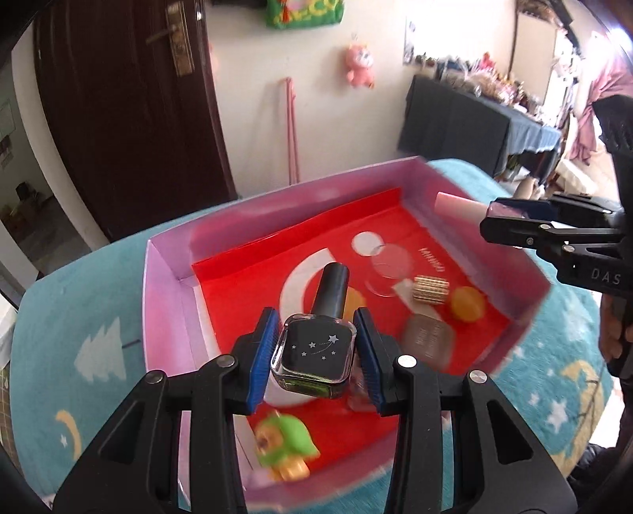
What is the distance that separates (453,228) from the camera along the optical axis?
0.251m

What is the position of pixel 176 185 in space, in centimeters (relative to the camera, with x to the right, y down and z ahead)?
(-54.1, -26.1, 82.5)

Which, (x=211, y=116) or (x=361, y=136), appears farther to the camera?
(x=361, y=136)

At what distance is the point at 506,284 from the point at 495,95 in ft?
4.606

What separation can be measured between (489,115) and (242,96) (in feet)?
3.665

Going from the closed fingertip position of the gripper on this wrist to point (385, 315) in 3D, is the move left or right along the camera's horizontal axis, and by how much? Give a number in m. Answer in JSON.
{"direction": "right", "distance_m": 0.063}

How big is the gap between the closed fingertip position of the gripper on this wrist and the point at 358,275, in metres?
0.112

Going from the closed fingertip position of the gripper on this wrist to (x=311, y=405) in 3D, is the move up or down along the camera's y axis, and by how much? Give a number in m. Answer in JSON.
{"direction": "down", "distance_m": 0.078}

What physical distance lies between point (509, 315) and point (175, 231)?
33.5 cm

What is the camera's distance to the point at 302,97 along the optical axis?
989 millimetres

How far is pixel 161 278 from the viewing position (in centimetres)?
18.4

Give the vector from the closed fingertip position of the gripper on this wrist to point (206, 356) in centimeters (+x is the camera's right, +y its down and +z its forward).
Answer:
(-9.2, 5.4, 5.0)

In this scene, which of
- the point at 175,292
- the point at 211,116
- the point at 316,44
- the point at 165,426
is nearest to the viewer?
the point at 165,426

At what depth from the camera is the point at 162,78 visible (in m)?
0.499

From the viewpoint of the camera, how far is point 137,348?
179 millimetres

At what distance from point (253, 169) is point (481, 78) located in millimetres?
1430

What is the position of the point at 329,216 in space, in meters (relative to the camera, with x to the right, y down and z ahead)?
(0.016, -0.037, 0.251)

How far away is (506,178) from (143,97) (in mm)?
2460

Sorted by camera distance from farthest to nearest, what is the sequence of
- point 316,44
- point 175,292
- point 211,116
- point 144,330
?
point 316,44 → point 211,116 → point 175,292 → point 144,330

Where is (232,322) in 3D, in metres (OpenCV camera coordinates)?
(-0.072, 0.062, 0.202)

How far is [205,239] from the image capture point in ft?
0.685

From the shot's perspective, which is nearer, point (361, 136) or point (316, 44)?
point (316, 44)

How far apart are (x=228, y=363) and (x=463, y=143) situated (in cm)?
131.9

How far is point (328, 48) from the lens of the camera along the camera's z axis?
838mm

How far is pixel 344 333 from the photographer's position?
3.96 inches

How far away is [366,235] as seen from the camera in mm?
262
